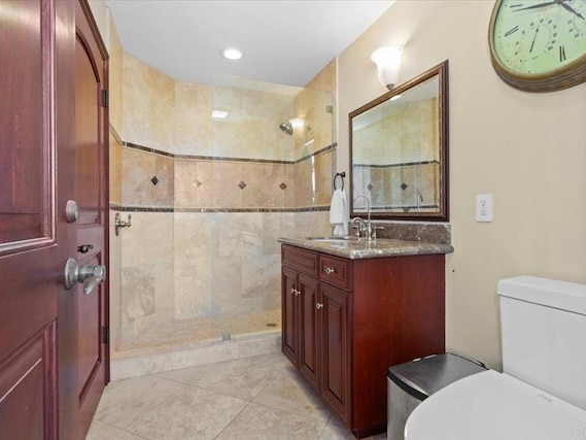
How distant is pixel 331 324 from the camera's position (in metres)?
1.57

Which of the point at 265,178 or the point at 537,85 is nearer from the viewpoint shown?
the point at 537,85

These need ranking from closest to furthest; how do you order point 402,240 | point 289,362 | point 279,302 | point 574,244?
point 574,244 → point 402,240 → point 289,362 → point 279,302

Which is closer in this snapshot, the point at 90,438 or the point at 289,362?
the point at 90,438

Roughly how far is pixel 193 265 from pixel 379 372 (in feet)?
6.81

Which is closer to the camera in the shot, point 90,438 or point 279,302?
point 90,438

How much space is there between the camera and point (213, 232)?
3068mm

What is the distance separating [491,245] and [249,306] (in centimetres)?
227

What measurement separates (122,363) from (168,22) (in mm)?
2212

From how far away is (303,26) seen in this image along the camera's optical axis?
6.89ft

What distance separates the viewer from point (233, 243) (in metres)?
3.09

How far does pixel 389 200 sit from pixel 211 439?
62.2 inches

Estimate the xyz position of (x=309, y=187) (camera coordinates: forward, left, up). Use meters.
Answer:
(2.99, -0.16, 0.31)

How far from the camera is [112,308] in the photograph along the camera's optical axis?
214 cm

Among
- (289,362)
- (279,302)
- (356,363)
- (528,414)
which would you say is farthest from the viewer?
(279,302)

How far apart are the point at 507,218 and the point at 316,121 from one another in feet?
6.21

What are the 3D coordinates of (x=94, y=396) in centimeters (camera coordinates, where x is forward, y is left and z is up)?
(167, 103, -92)

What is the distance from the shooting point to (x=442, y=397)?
2.99 feet

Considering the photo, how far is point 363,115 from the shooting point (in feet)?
7.24

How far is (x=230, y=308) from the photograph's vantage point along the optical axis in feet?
10.00

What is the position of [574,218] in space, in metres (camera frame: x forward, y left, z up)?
(1.07, -0.95, 0.00)

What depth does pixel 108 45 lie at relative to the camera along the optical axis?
1.98 meters

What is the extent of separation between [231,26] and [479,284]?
212 cm
